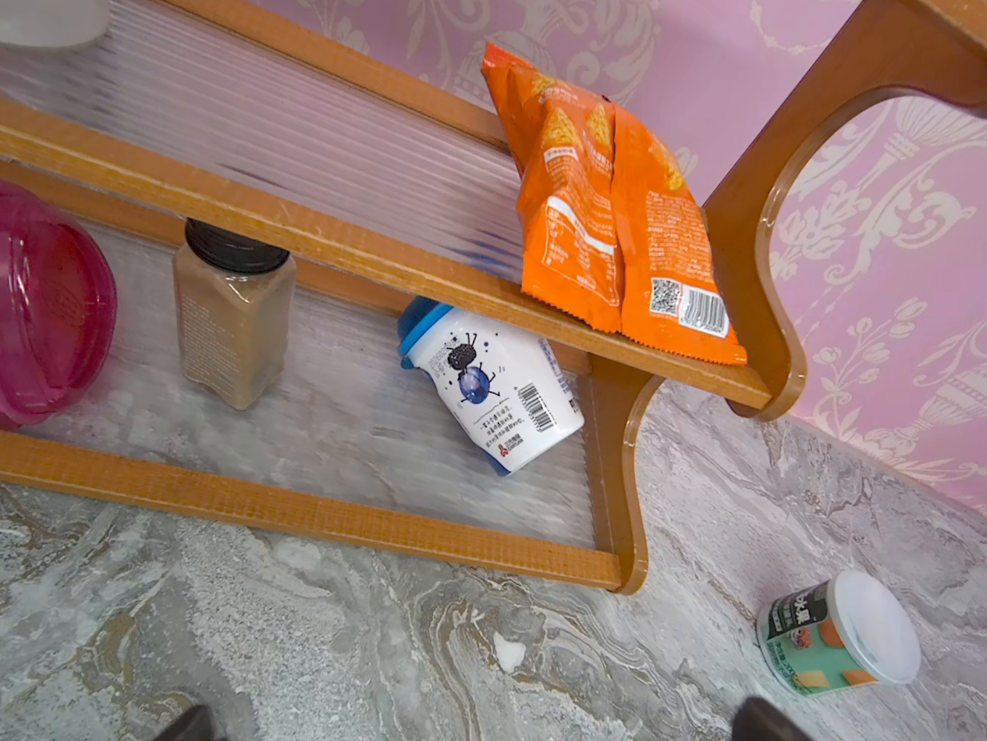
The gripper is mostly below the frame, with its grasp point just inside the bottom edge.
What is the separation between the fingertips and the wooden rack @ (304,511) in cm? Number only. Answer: 20.5
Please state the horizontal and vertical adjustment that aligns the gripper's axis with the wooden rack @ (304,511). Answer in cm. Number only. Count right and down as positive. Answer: -9.3, 7.4
